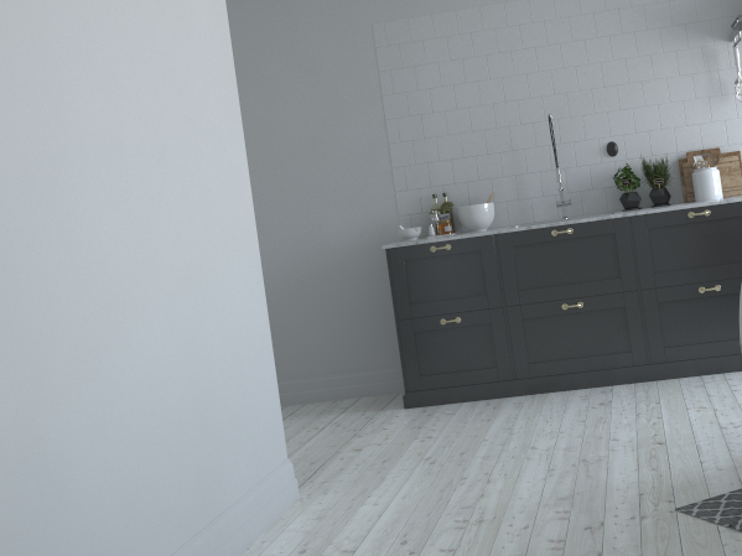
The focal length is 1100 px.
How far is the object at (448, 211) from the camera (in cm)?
741.8
